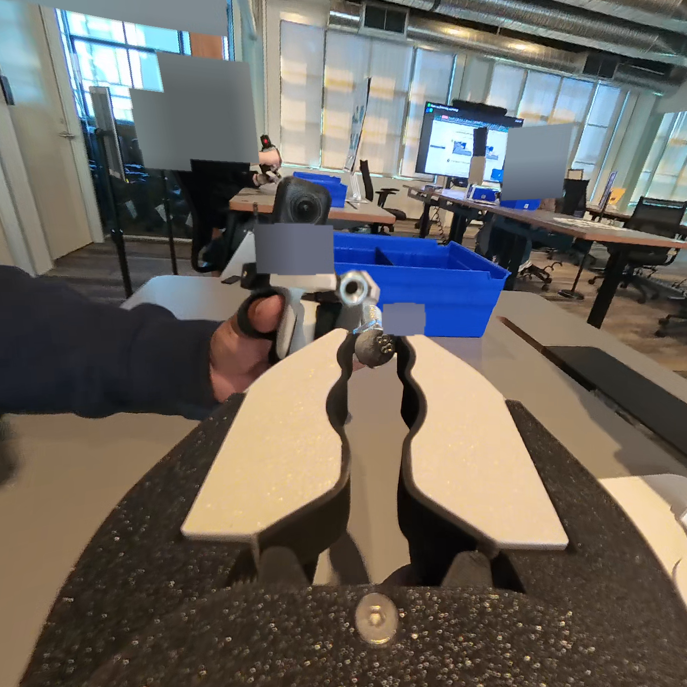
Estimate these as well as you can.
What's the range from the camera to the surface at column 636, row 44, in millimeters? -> It's about 4654 mm away.
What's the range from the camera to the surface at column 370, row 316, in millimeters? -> It's about 155 mm away.
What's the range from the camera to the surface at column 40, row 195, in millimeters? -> It's about 3048 mm away.
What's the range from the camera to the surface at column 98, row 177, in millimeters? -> It's about 3891 mm away.
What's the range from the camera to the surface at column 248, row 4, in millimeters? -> It's about 4409 mm away.
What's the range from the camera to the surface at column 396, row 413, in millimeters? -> It's about 362 mm away.
